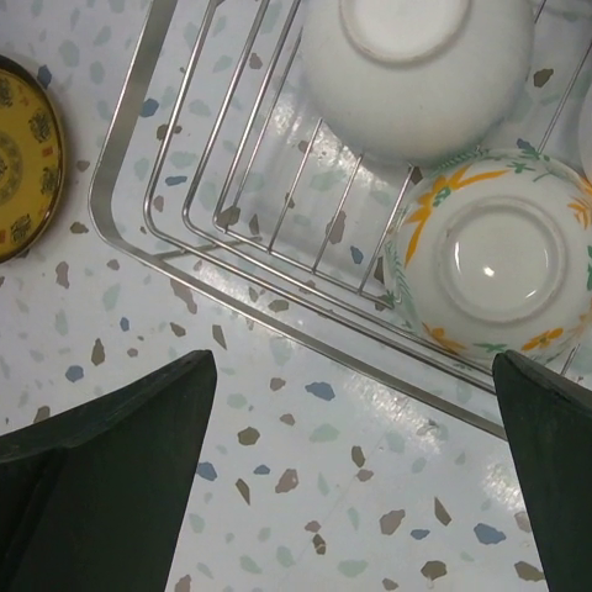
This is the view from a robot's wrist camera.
Input: What distance is the floral bowl seen at column 501, row 258 from the robot's fingertips?
Output: 0.098 meters
Input: What distance is the white bowl seen at column 413, row 79 from the robot's fingertips?
Output: 0.132 meters
